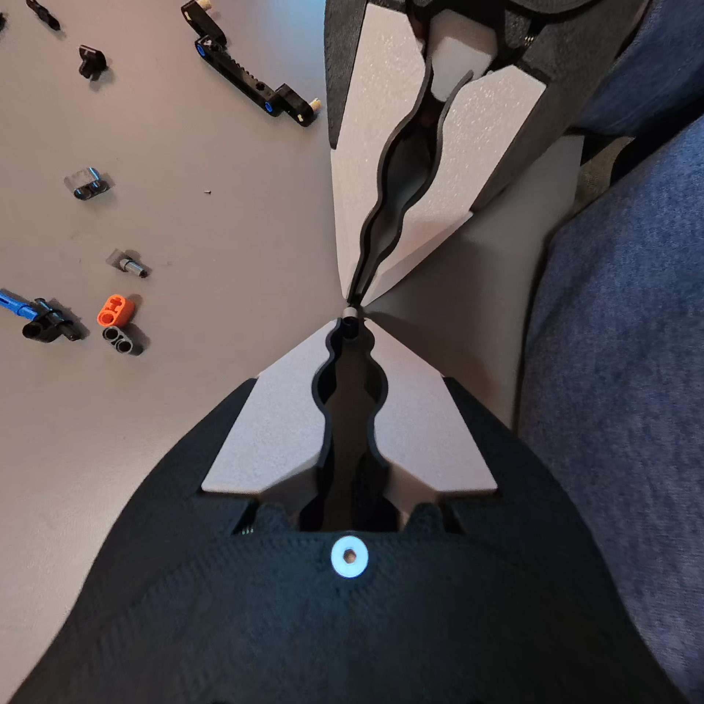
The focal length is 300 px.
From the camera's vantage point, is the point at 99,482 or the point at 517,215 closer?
the point at 99,482

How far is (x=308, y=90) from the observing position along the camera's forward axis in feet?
0.574

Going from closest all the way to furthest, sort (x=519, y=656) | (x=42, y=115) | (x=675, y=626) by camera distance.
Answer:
(x=519, y=656)
(x=675, y=626)
(x=42, y=115)

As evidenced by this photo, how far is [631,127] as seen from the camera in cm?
18.5

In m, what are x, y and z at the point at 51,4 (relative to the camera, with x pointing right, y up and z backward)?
(-0.161, 0.186, -0.159)

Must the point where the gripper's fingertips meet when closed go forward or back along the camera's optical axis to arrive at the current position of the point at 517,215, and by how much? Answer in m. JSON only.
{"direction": "forward", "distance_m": 0.032}

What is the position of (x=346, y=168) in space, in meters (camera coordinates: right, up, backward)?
(-0.002, 0.073, -0.117)

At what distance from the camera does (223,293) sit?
149mm

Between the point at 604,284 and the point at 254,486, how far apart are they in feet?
0.502

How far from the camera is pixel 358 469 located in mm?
145

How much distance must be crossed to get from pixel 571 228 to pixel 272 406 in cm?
17.7

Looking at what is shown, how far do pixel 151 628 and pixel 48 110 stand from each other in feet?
0.757

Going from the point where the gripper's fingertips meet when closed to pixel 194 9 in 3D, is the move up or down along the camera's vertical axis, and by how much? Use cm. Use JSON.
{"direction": "up", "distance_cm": 16.9}

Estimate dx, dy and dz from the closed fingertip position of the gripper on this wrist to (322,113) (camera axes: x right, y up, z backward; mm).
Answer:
(-17, 125, -22)

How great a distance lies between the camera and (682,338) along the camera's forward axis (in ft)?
0.312

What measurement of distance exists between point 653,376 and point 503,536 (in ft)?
0.284

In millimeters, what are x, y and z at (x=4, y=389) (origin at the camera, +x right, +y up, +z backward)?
(-150, -16, -127)

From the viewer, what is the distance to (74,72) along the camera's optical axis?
15.5 cm

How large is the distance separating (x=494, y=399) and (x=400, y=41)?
6.16 inches

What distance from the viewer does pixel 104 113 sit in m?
0.154

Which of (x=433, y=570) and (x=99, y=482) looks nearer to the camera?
(x=433, y=570)

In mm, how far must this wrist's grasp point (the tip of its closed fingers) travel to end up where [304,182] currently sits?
85

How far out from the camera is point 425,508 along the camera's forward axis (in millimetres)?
59

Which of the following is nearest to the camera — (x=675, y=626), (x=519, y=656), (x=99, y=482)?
(x=519, y=656)

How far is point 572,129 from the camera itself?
201 millimetres

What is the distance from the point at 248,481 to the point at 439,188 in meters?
0.118
